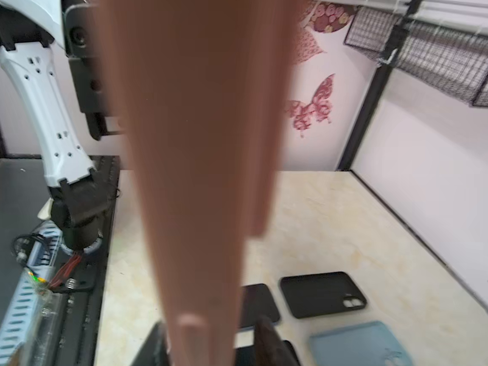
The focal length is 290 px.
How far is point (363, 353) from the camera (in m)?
0.44
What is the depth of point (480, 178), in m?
0.60
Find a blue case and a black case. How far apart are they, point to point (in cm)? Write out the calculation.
Blue case: pixel (359, 355), depth ≈ 44.2 cm
Black case: pixel (316, 294), depth ≈ 51.4 cm
Difference in the image plane ≈ 7.0 cm
Depth difference = 51.4 - 44.2 = 7.2 cm
Total distance = √(difference in the image plane² + depth difference²) = √(7.0² + 7.2²) = 10.0 cm
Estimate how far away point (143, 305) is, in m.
0.46
